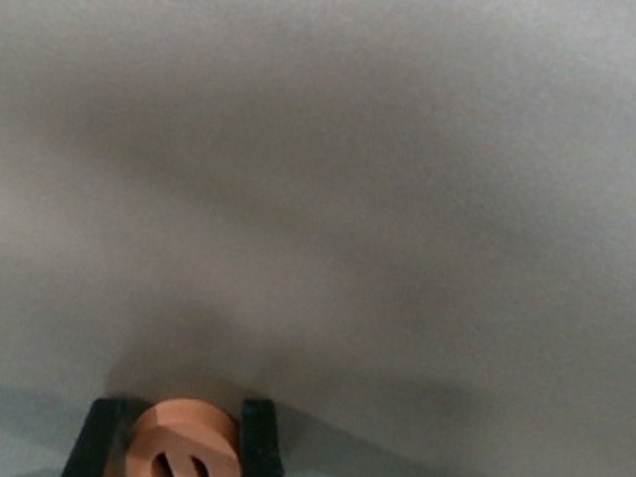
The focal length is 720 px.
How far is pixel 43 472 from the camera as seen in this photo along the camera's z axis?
0.163m

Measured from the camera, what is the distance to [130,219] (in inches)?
5.50

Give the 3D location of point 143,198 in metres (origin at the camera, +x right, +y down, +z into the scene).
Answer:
(-0.034, -0.008, 0.138)

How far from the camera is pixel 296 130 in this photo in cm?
13.5

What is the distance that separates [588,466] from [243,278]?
87 mm

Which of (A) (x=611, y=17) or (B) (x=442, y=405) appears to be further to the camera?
(B) (x=442, y=405)

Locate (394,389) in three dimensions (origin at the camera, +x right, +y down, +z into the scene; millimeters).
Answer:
(16, 32, 158)

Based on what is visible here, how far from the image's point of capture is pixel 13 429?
0.158m

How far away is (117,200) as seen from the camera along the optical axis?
0.138 meters

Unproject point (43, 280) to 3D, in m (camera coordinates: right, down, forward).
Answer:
(-0.057, 0.009, 0.144)

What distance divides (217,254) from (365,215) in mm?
30

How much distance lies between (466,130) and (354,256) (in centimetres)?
3.3

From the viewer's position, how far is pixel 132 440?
153 millimetres

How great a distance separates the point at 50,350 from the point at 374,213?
7.4 centimetres

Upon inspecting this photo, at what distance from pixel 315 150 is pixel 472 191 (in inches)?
1.23

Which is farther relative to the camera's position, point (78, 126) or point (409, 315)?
point (409, 315)

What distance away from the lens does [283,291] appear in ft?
0.485

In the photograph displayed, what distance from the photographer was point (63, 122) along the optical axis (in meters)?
0.131

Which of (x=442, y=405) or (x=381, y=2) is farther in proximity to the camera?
(x=442, y=405)

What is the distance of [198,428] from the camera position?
0.498ft

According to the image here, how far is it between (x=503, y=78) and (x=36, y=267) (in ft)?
0.323
